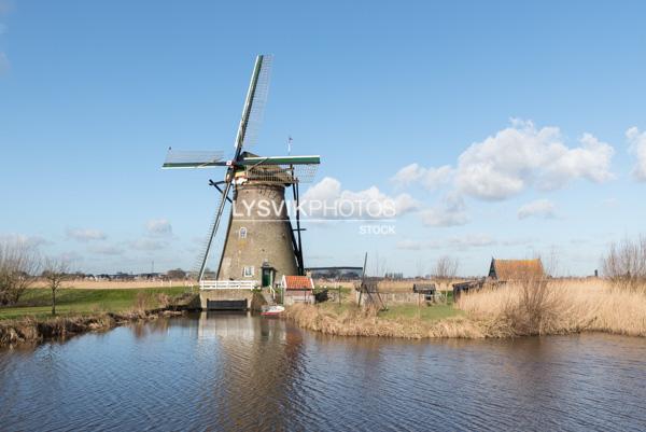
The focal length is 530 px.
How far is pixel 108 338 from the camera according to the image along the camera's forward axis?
19844 mm

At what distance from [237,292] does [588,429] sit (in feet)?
82.5

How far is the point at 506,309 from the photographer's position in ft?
67.1

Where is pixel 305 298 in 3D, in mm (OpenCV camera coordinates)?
(-1031, 4811, 30797)

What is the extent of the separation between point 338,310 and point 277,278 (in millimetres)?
10438

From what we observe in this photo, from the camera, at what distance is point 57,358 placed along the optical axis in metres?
15.6

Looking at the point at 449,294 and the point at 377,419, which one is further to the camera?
the point at 449,294

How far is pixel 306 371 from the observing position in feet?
46.8

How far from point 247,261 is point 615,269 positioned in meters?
21.0

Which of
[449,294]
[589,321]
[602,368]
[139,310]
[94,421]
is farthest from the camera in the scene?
[449,294]

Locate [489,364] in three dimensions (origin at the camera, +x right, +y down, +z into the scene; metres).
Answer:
(4.65, 4.15, 14.82)

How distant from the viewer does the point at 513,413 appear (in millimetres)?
10406

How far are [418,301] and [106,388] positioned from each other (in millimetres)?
17740

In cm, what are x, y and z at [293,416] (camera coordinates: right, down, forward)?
(-57, 388, 1027)

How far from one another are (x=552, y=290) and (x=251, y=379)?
13873 mm

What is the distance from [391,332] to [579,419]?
33.7 ft

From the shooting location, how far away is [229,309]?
108 feet

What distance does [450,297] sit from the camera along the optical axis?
3391cm

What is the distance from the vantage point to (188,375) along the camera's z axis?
45.7ft

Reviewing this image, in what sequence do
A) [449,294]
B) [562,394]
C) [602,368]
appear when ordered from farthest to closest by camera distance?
[449,294] → [602,368] → [562,394]

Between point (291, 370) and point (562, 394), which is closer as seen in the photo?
point (562, 394)

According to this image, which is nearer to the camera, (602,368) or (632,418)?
(632,418)

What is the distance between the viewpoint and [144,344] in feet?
61.9
